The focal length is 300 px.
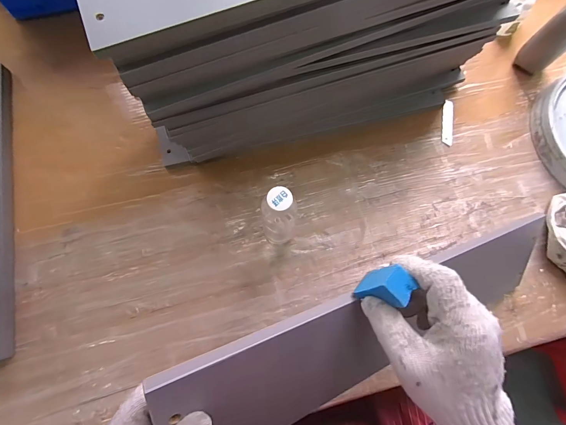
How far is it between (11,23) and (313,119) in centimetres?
70.5

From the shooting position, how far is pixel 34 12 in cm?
62.8

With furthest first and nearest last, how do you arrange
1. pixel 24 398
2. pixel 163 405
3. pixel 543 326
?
pixel 543 326 > pixel 24 398 > pixel 163 405

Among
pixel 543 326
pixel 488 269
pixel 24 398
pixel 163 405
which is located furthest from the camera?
pixel 488 269

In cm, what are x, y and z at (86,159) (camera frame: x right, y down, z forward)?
(-37.2, -9.9, 55.9)

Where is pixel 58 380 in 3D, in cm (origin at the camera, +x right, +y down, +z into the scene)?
(-35.3, 26.3, 45.9)

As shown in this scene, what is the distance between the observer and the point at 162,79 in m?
0.382

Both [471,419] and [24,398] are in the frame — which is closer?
[471,419]

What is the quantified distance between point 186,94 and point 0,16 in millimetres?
600

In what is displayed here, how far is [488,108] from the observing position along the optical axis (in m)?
0.610

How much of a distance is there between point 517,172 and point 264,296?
0.527 metres

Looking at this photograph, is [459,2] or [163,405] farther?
[459,2]

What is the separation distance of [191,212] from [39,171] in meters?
0.289

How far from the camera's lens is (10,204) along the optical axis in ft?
1.716

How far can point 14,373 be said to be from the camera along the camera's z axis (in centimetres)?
46.4

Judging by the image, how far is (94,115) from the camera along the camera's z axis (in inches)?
23.48

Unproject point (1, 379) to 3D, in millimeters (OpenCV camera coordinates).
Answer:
(-444, 262, 459)

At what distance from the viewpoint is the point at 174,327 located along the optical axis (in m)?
0.492

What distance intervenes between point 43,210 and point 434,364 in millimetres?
626

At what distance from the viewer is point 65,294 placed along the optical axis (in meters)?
0.489

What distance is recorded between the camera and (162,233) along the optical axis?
0.531 m

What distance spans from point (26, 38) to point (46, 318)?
0.615 m

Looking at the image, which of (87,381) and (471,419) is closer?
(471,419)
